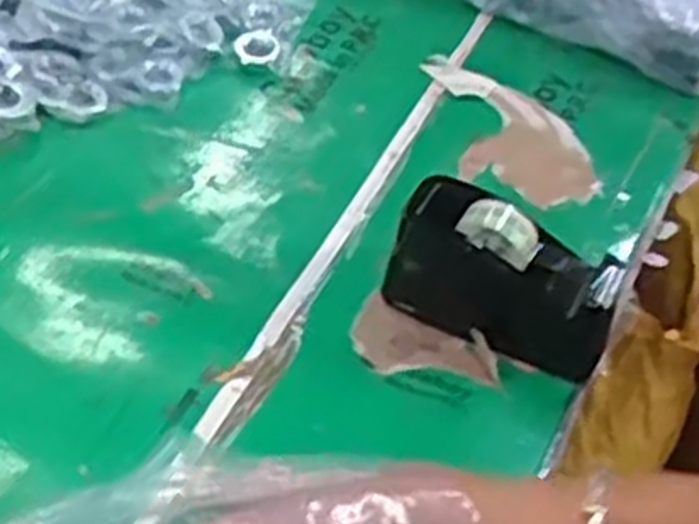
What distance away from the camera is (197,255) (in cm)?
60.3

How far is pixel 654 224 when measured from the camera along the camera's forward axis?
0.631 meters

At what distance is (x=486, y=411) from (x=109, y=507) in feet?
0.600

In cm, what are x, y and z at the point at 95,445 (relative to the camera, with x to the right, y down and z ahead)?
(-11.7, 8.5, 52.7)

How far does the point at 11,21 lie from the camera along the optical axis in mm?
678

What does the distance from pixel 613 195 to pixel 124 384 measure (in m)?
0.289

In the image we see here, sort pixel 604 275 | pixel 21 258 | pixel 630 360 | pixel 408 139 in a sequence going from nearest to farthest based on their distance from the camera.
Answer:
pixel 604 275, pixel 21 258, pixel 408 139, pixel 630 360

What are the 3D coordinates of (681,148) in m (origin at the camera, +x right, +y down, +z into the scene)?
(0.197, -0.067, 0.669)

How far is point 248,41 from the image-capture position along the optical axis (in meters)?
0.704

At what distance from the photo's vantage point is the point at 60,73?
675mm

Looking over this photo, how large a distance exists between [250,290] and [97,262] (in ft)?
0.260

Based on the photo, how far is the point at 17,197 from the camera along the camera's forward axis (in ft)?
2.039

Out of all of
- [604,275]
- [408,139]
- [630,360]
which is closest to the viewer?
[604,275]

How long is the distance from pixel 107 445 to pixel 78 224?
0.465 ft

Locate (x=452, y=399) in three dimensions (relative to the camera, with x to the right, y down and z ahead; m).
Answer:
(0.050, 0.067, 0.554)

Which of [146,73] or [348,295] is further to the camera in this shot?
[146,73]

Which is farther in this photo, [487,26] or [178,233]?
[487,26]

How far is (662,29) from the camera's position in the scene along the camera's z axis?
2.259 feet

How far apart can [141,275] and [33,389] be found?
8.0 centimetres

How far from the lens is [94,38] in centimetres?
68.4

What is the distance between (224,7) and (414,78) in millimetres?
131

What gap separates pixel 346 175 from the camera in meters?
0.649

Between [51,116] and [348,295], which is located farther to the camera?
[51,116]
